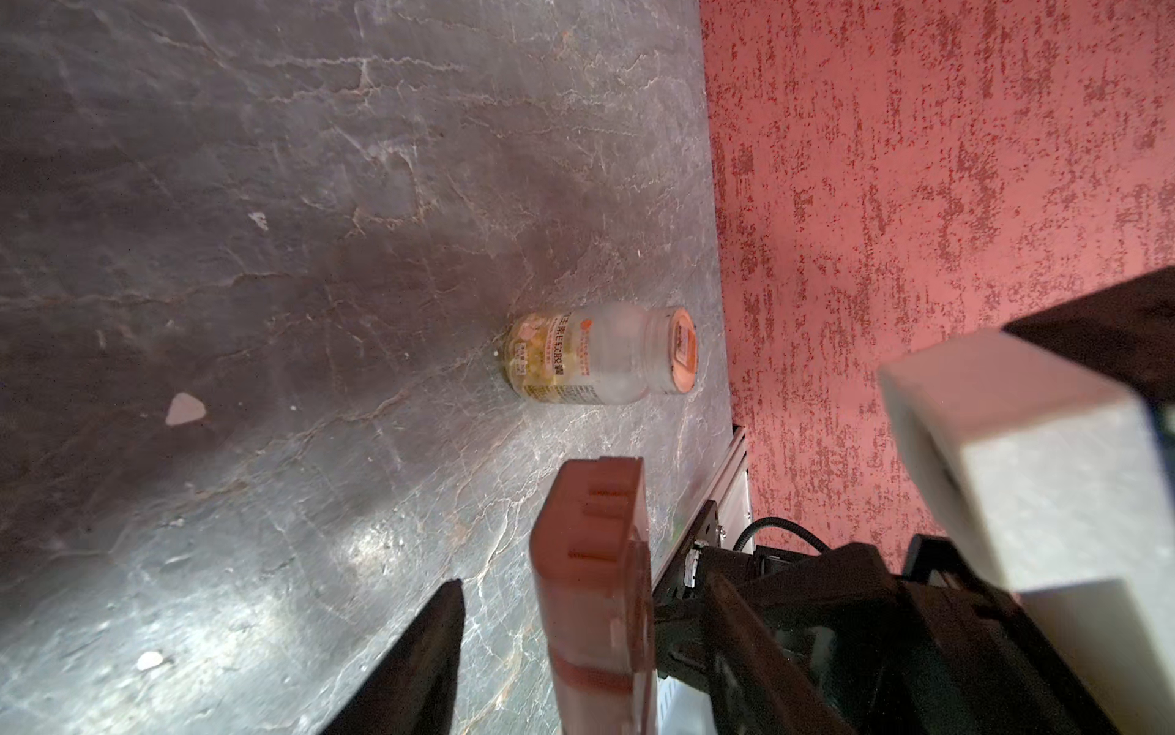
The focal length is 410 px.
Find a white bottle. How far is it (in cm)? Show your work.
Location: (609, 353)
Endpoints: (503, 353), (696, 353)
Apparent span = 696 − 503 = 193 px
Physical span ≈ 10.1 cm
Depth = focal length × physical span ÷ apparent span = 410 × 10.1 ÷ 193 = 21.5 cm
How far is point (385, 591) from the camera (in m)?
0.168
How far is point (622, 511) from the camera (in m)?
0.093
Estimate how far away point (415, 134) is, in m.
0.186
